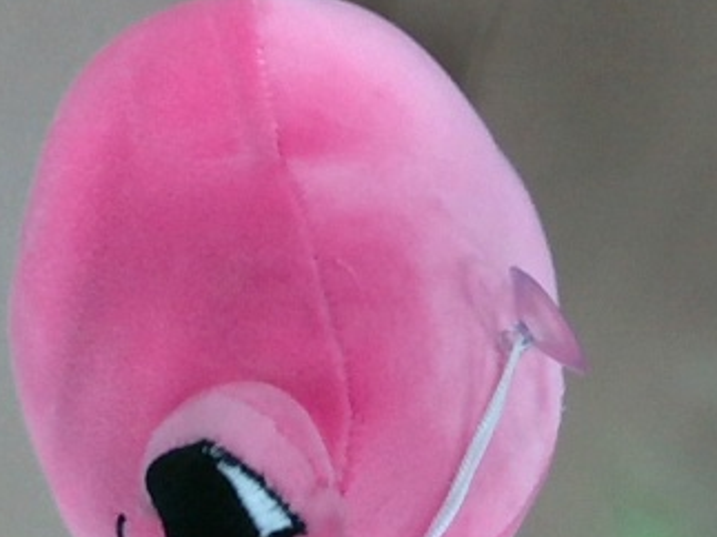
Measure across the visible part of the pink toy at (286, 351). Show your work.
True span ~ 14.2 cm
Endpoints: (48, 471), (538, 226)
Span in the image = sqrt((538 - 48)**2 + (471 - 226)**2) = 548 px
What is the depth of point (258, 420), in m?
0.16
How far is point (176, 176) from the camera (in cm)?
19.4
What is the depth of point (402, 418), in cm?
19.7
